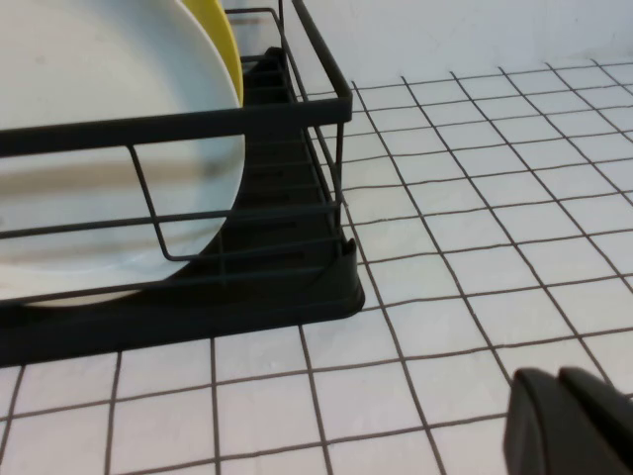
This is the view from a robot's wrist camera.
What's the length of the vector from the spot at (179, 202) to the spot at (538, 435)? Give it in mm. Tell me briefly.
Taking depth into account, the spot at (179, 202) and the spot at (538, 435) are 284 mm apart.
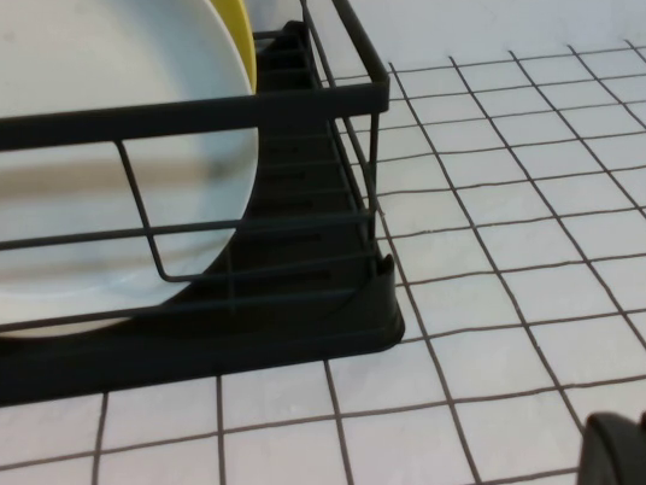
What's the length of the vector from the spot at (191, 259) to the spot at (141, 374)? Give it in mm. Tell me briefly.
Taking depth into account, the spot at (191, 259) and the spot at (141, 374) are 60 mm apart.
